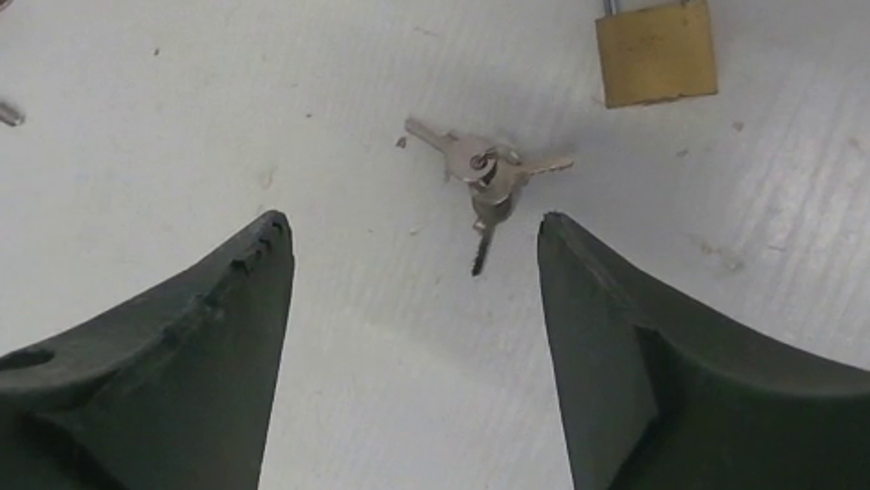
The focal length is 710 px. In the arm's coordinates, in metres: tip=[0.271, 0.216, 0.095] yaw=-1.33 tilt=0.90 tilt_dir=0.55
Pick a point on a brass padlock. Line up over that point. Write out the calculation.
Brass padlock: pixel (658, 57)
Where the gripper would land: (502, 193)
Offset right in the picture ≈ 0.045 m
Offset up in the picture ≈ 0.039 m
Picture right, in the arm's axes = (cos(yaw), sin(yaw)) = (cos(-1.33), sin(-1.33)) = (0.238, -0.971)
Picture up, in the arm's axes = (-sin(yaw), cos(yaw)) = (0.971, 0.238)
Move = offset right * picture right + offset up * picture up = 0.045 * (0.238, -0.971) + 0.039 * (0.971, 0.238) = (0.049, -0.034) m
New position = tip + move = (0.271, 0.216) + (0.049, -0.034) = (0.320, 0.182) m
Distance to move = sqrt(0.049^2 + (-0.034)^2) = 0.060 m
Lined up to begin with (within 0.02 m)? 0.060 >= 0.02, so no
